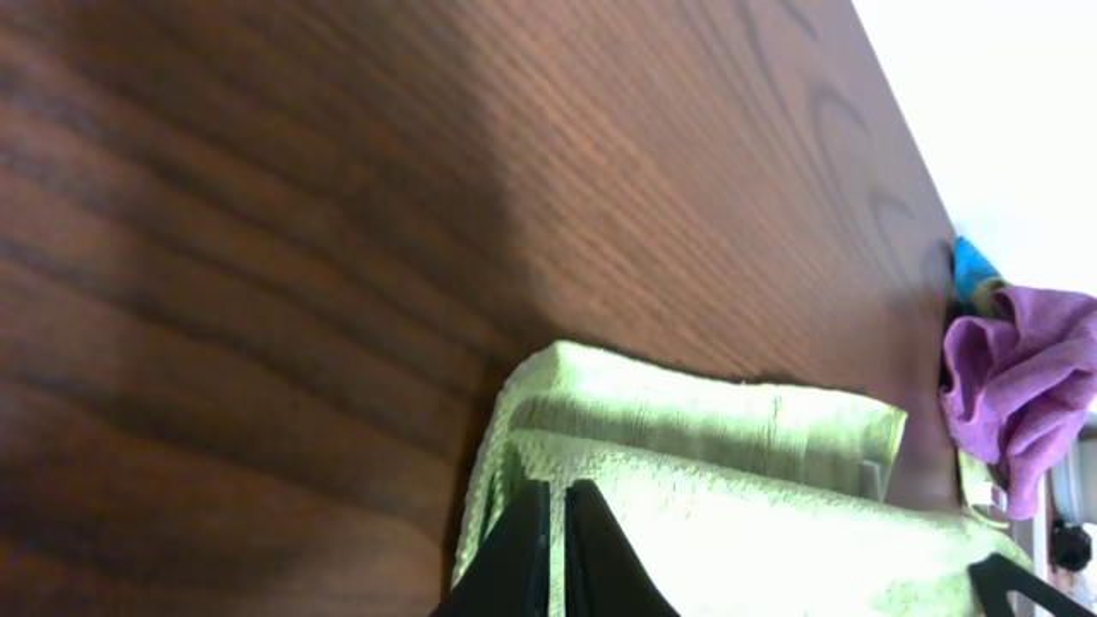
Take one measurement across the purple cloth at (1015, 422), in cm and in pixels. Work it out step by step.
Physical span ~ 20.6 cm
Edges: (1007, 514), (1027, 289)
Span in pixels = sqrt((1027 - 1007)**2 + (514 - 289)**2) = 226 px
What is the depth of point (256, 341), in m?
0.099
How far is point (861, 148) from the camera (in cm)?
34.6
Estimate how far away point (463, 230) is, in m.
0.132
